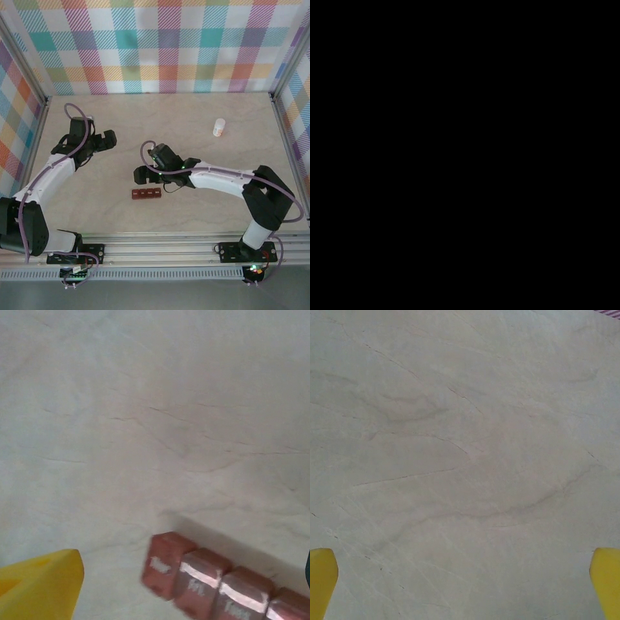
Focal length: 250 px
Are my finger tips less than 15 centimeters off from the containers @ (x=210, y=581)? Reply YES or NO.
YES
